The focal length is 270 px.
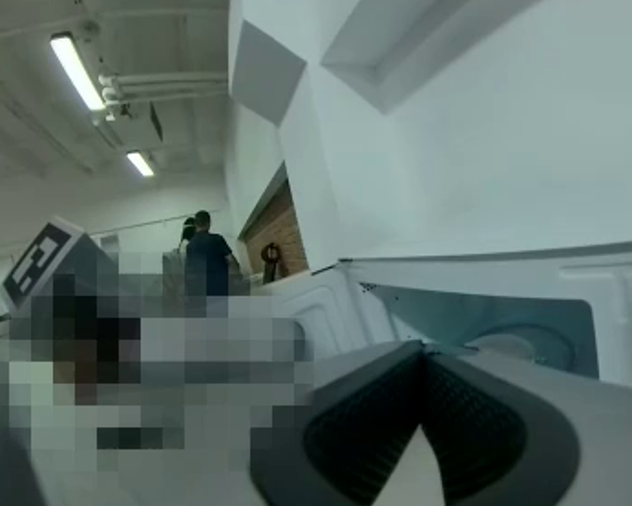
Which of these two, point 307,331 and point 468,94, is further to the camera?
point 468,94

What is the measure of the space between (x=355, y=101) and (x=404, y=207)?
0.297 metres

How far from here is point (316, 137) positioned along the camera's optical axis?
628mm

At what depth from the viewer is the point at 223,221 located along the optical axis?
504.3 centimetres

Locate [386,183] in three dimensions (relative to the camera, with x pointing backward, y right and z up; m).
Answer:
(-0.639, 0.164, 0.167)

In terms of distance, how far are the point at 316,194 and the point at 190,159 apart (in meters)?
4.653

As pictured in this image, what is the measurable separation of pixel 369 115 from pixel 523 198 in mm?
437

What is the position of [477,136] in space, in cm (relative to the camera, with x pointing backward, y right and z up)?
(-40.0, 27.8, 20.8)

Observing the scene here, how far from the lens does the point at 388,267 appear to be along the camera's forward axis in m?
0.266

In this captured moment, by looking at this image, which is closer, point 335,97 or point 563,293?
point 563,293

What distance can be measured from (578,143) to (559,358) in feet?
0.991

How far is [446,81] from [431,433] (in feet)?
1.837

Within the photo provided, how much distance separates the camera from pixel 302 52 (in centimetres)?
59.0

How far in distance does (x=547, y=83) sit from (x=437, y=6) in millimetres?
304

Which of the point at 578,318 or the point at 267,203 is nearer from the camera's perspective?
the point at 578,318

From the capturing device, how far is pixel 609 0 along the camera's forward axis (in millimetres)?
118

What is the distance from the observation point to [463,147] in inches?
17.29

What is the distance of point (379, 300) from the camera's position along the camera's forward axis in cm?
36.2

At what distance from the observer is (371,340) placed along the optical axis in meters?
0.360

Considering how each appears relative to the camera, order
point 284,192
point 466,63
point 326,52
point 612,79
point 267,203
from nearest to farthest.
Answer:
point 612,79
point 466,63
point 326,52
point 284,192
point 267,203

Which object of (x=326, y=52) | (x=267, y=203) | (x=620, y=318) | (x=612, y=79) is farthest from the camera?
(x=267, y=203)

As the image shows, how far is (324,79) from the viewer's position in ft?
1.978

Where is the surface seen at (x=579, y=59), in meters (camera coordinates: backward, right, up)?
(-0.191, 0.330, 0.256)
